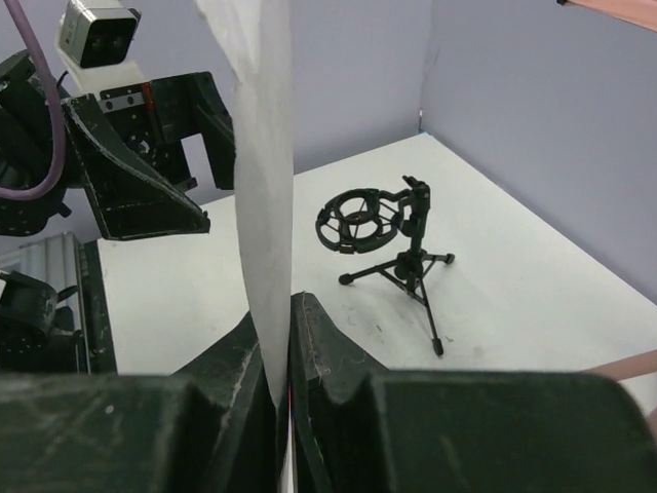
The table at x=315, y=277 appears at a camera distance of 0.691 m.
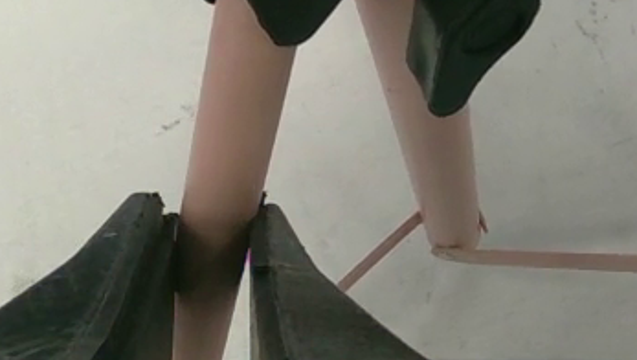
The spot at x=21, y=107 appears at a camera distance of 0.406 m.
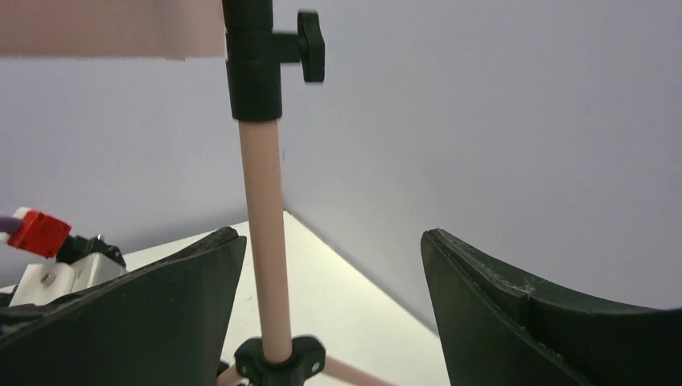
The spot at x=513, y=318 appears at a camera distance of 0.075 m.
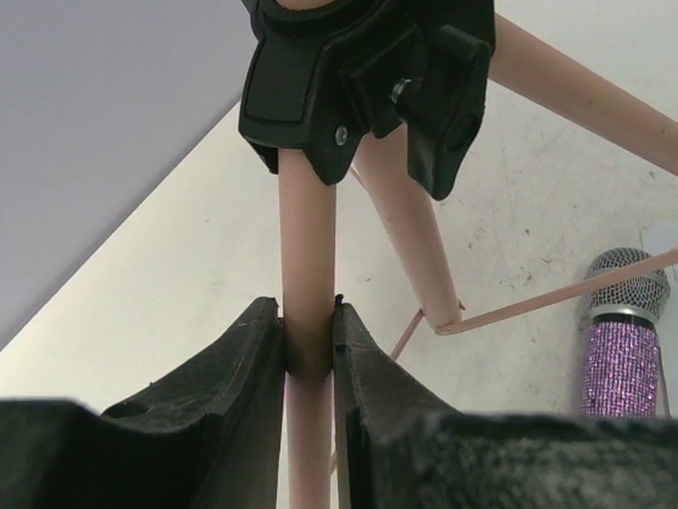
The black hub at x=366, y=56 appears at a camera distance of 0.106 m.
